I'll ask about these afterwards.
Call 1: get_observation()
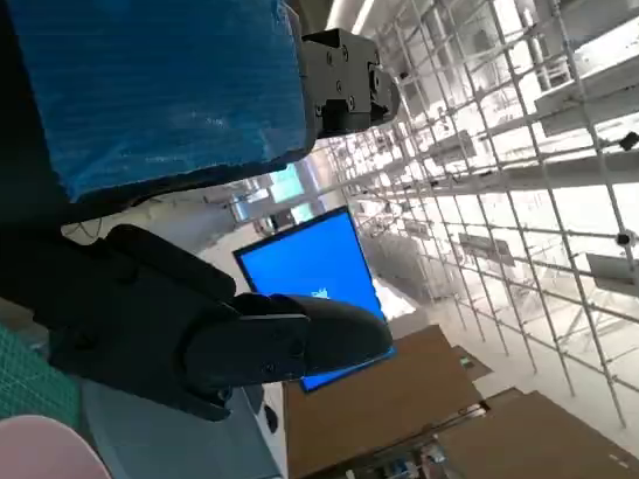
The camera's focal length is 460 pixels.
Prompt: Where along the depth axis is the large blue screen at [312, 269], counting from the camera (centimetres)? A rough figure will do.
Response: 137

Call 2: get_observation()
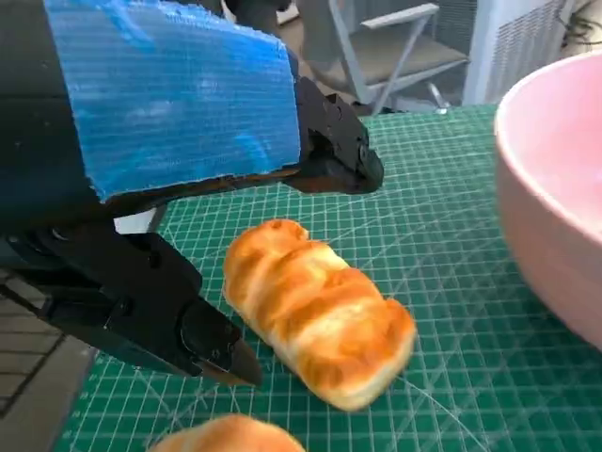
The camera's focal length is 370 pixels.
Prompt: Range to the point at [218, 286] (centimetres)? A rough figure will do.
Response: 24

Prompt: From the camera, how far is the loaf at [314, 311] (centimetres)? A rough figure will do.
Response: 16

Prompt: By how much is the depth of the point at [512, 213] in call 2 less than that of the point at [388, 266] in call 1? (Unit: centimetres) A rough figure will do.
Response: 592

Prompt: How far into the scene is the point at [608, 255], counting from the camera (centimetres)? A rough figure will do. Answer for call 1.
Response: 340

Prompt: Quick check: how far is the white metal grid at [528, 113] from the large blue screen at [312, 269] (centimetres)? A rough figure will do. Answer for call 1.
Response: 295

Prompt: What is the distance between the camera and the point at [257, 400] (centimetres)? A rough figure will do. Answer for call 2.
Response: 18

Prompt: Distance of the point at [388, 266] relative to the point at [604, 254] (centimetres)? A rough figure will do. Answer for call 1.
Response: 292

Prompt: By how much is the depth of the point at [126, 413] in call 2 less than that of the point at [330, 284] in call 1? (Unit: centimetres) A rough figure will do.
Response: 121

